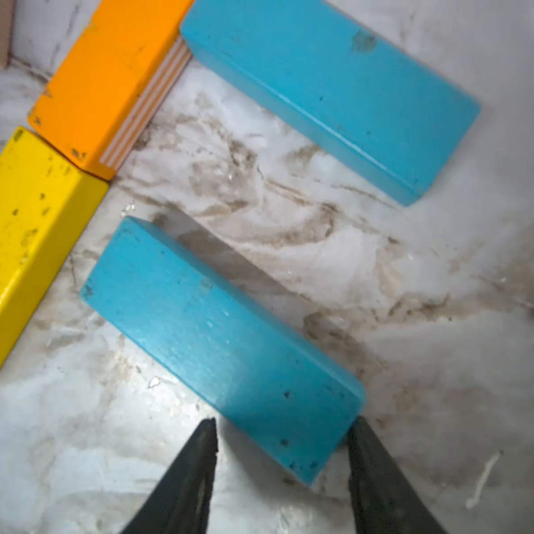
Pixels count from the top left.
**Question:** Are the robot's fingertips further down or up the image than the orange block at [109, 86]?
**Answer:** down

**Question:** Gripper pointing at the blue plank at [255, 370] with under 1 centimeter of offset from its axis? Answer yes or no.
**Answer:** no

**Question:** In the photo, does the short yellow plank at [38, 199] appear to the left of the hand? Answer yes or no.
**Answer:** yes

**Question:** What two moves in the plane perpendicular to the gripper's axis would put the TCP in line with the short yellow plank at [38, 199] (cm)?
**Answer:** left: 8.1 centimeters and up: 6.2 centimeters

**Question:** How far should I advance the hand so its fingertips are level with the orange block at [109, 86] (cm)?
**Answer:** about 4.7 centimeters

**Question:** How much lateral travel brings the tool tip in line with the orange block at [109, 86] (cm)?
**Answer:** left: 5.7 centimeters

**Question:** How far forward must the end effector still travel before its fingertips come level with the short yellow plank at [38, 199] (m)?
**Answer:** about 0.033 meters

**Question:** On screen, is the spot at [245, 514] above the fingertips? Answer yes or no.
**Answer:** no

